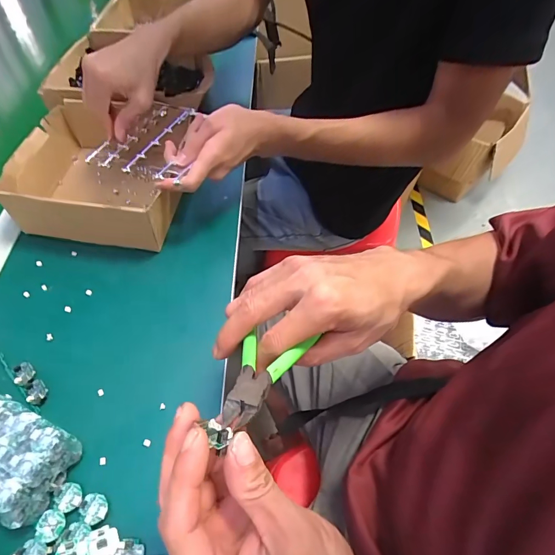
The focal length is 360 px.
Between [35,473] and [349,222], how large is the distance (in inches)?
24.30

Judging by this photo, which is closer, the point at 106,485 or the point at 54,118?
the point at 106,485

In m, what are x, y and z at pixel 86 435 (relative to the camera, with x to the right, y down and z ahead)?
(-0.187, 0.154, 0.316)

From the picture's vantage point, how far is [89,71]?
16.56 inches

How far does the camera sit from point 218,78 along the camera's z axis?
2.711ft

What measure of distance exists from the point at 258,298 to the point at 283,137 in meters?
0.280

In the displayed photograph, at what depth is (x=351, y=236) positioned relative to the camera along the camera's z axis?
2.463ft

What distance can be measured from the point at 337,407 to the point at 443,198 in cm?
124.4

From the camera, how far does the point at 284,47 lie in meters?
0.946

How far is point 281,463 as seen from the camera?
0.556 m

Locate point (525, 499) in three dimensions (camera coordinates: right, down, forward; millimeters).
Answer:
(140, 129, 214)

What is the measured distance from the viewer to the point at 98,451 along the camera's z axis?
1.018 feet

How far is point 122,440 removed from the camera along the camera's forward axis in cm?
32.2

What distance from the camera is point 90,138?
54.5 cm

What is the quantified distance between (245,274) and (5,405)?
708 millimetres

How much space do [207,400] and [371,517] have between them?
8.66 inches

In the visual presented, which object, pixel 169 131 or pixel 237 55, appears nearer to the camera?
pixel 169 131

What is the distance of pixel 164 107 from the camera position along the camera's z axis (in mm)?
515

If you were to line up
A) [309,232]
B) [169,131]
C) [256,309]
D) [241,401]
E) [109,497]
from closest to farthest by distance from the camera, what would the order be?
[241,401], [256,309], [109,497], [169,131], [309,232]

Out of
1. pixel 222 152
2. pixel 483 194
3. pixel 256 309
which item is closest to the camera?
pixel 256 309

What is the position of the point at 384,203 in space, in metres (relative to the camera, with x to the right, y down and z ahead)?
(0.185, -0.129, 0.706)

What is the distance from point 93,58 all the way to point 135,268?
0.237 m
